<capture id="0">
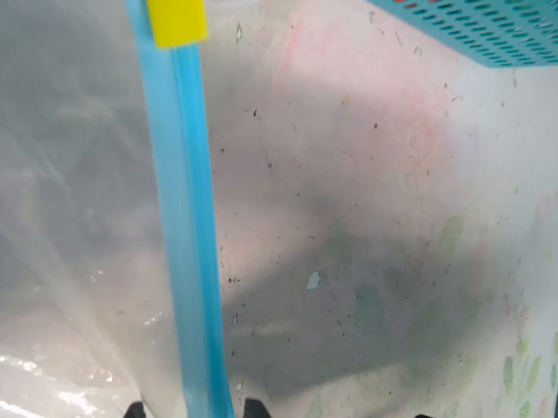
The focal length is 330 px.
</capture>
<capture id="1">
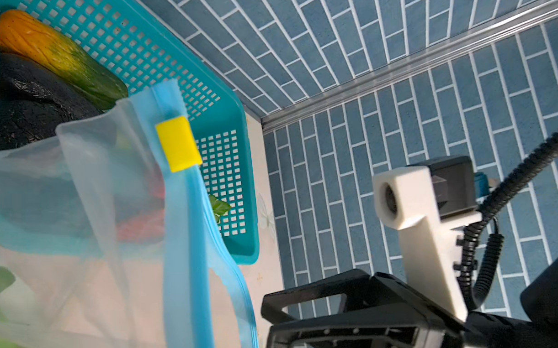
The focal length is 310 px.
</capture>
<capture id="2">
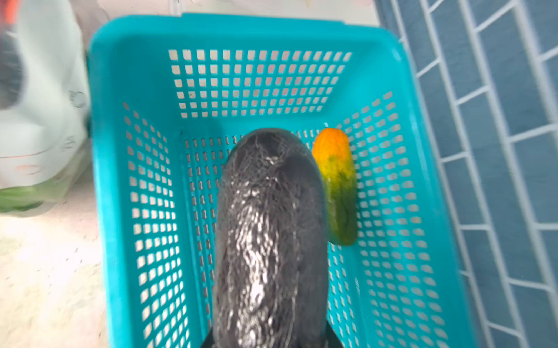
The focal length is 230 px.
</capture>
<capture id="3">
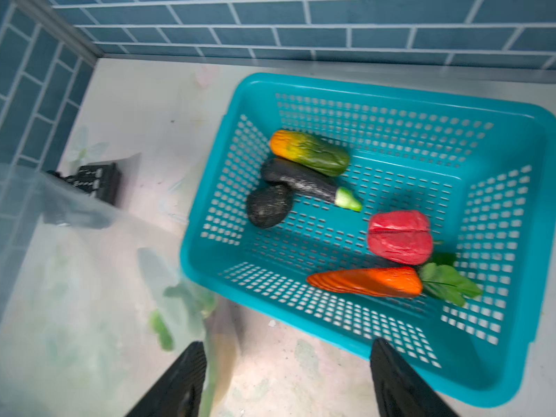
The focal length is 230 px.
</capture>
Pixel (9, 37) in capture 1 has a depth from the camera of 28.6 cm.
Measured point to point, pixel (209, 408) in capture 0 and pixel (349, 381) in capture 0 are 11.9 cm apart.
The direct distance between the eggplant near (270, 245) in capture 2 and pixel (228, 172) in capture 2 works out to 2.6 cm.
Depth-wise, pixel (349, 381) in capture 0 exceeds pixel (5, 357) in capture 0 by 14.5 cm.
